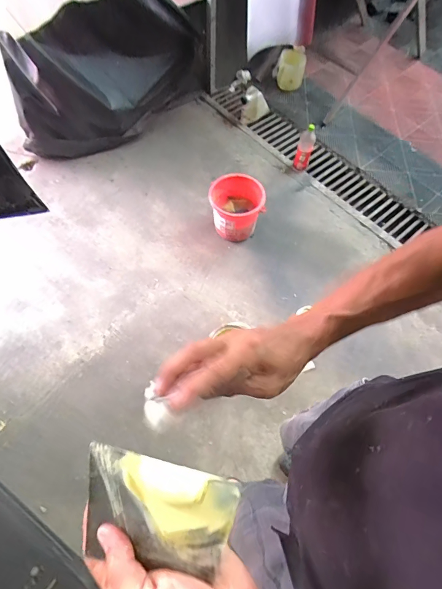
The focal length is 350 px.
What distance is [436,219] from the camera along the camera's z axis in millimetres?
1903

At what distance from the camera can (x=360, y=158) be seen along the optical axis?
2.074m

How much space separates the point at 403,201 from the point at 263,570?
188.7 centimetres

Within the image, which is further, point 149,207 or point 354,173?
point 354,173

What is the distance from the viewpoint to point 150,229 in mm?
1695

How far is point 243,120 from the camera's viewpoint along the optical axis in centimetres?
204.6

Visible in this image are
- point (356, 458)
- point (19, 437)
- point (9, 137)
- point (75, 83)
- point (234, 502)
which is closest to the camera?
point (234, 502)

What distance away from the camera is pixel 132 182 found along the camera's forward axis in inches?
70.23

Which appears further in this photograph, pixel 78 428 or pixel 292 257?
pixel 292 257

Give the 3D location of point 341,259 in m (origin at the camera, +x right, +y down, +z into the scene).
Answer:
(0.590, -0.173, 1.718)

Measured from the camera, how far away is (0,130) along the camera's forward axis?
6.010 ft

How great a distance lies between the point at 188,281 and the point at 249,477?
823 mm

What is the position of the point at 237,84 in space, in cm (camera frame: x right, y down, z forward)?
(11.1, -137.6, 229.5)

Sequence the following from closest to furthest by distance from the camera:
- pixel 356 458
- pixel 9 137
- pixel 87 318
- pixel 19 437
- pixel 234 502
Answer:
pixel 234 502 < pixel 356 458 < pixel 19 437 < pixel 87 318 < pixel 9 137

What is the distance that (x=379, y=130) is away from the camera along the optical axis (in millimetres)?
2265

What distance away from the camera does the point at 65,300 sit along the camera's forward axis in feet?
4.992

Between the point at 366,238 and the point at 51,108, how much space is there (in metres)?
1.659

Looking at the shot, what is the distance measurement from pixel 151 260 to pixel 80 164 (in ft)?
2.500

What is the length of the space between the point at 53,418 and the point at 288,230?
4.206 feet

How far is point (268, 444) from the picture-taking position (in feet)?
4.199

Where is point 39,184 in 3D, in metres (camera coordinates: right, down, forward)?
(-0.931, -0.566, 1.795)

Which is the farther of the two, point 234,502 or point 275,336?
point 275,336

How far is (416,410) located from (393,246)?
1725 mm
